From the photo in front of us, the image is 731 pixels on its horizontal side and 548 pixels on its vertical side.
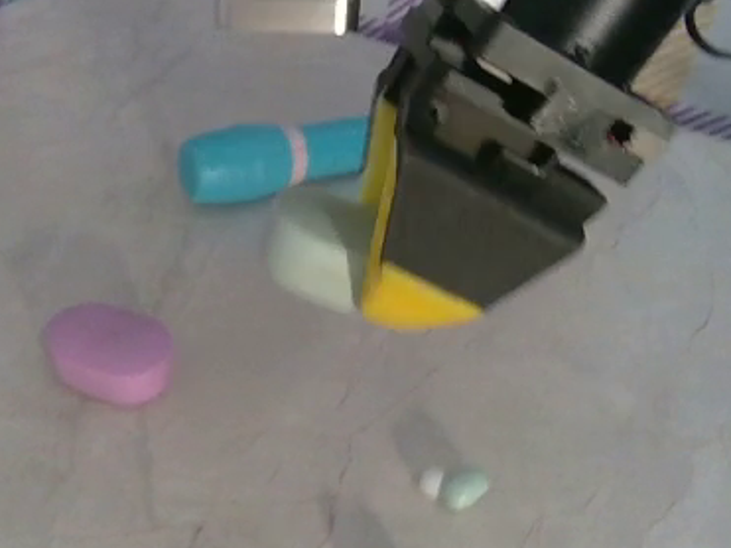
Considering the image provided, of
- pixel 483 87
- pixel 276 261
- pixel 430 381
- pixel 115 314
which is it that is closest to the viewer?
pixel 483 87

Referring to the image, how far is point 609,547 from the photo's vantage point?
322 mm

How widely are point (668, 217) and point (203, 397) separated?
331 millimetres

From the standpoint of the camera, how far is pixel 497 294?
236 mm

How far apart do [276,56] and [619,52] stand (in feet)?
1.498

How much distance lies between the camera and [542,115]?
206mm

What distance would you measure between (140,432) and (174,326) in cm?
6.9

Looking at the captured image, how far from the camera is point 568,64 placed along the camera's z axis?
0.649 feet

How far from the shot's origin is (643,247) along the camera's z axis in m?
0.494

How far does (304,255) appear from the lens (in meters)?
0.256

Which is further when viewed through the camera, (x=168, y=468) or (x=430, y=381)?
(x=430, y=381)

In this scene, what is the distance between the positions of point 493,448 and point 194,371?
14.2 cm

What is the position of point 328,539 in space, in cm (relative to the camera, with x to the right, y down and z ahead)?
(-1.5, 10.6, 30.2)

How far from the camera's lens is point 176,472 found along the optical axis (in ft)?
1.030

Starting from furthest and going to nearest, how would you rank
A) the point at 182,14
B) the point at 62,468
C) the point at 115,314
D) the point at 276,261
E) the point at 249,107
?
1. the point at 182,14
2. the point at 249,107
3. the point at 115,314
4. the point at 62,468
5. the point at 276,261

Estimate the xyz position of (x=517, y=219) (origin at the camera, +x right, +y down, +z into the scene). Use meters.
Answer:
(0.041, -0.014, 0.222)

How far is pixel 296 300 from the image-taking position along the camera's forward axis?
41.0 centimetres

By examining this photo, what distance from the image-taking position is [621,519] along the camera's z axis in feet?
1.095

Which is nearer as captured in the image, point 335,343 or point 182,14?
point 335,343

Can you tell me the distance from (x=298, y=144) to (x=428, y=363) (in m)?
0.158

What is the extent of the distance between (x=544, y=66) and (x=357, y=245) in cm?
8.5

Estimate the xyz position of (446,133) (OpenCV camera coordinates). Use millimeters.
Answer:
(21, -38, 220)

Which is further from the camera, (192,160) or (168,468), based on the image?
(192,160)
